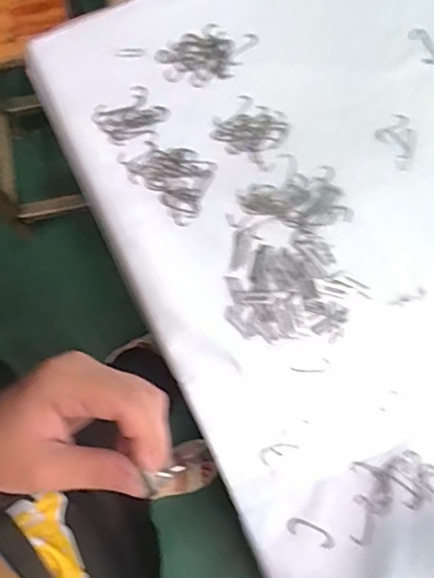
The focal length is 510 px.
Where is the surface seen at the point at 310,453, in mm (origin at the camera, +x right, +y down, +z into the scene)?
(74, 131, 400)

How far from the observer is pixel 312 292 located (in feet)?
1.411

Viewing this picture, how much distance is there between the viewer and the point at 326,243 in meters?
0.440

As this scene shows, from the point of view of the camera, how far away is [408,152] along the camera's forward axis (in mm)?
463

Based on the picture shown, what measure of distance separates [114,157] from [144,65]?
0.317 feet

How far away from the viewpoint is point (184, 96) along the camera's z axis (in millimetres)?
480

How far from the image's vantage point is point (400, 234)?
17.42 inches

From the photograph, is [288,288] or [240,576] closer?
[288,288]

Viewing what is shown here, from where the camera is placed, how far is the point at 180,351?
1.399ft

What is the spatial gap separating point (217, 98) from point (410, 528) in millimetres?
402

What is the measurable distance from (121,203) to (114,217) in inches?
0.56

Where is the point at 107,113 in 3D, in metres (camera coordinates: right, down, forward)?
(-0.101, -0.161, 0.472)

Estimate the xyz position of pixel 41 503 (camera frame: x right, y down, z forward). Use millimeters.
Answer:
(-112, 136, 322)

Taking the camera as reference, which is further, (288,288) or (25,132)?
(25,132)

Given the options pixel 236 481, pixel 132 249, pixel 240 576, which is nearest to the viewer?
pixel 236 481

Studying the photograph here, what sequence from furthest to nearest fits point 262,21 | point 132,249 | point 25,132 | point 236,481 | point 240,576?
point 25,132, point 240,576, point 262,21, point 132,249, point 236,481

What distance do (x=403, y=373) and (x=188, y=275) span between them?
0.646 ft

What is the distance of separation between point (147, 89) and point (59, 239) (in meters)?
0.846

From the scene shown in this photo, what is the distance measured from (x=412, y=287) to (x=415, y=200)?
0.261 ft

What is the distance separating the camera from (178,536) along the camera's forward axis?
1.082m

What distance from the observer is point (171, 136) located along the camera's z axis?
0.466 metres

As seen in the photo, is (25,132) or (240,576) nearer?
(240,576)

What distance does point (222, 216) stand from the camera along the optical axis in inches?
17.70
